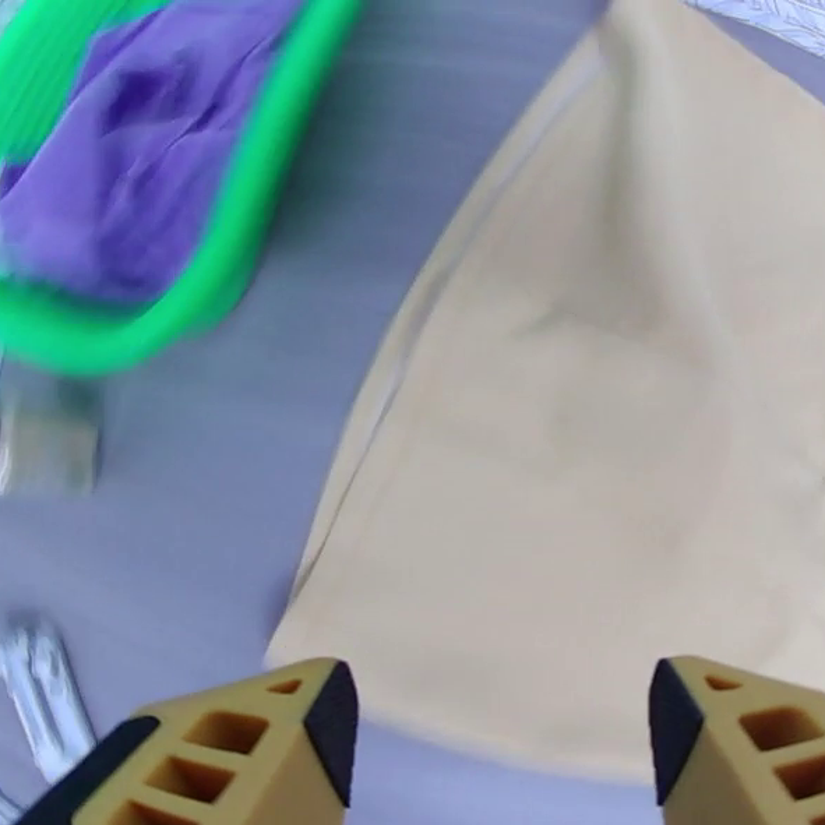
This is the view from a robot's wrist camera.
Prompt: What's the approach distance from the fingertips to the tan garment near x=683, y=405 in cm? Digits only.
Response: 20.2

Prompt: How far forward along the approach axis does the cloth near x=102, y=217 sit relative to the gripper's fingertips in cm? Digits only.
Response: 15.7

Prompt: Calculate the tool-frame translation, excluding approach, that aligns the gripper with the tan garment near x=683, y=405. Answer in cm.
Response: 10.2 right; 4.5 down

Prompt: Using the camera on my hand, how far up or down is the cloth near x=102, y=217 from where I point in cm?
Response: 6.8 up

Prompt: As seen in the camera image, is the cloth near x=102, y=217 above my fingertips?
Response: yes

